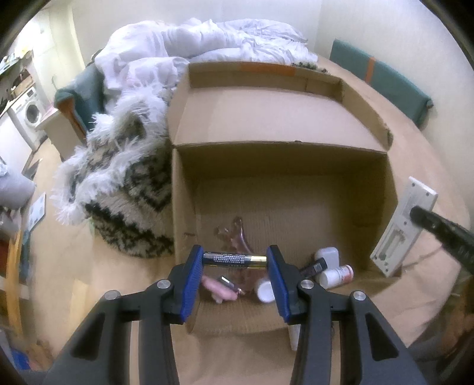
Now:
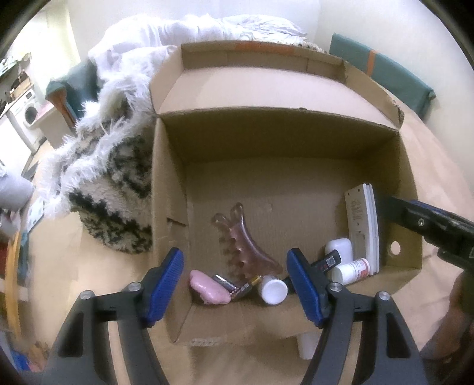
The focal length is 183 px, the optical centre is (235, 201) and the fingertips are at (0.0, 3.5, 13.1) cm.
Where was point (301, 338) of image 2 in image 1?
[291, 330]
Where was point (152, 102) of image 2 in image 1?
[167, 131]
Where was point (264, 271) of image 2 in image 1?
[260, 274]
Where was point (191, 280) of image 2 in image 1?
[204, 280]
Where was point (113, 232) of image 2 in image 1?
[128, 239]
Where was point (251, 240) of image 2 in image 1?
[249, 249]
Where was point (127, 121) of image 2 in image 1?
[142, 141]
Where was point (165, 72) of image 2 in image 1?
[177, 99]
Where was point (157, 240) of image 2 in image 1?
[178, 251]
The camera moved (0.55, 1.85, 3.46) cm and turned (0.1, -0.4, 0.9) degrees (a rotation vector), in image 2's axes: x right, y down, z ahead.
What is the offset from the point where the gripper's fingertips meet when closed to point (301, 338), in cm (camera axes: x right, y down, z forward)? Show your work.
In image 1: (291, 330)
Lens distortion: too large to triangulate
Depth by eye ~ 16.2 cm
Right of the camera ~ 7.9 cm
Down from the camera ~ 16.3 cm
Offset = (right, down, depth) - fingertips = (7.9, 16.3, 16.2) - (0.0, 3.5, 13.1) = (7.9, 12.8, 3.1) cm
Would closing now pinch that exact spot? no
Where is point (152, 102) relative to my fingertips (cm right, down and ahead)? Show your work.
In image 1: (167, 131)
Lens distortion: too large to triangulate
Depth by eye ~ 12.0 cm
Right of the camera ~ -6.6 cm
Down from the camera ~ -8.0 cm
Offset = (right, down, depth) - fingertips = (-6.6, -8.0, 12.0) - (0.0, 3.5, 13.1) = (-6.6, -11.5, -1.1) cm
Would closing now pinch that exact spot? no
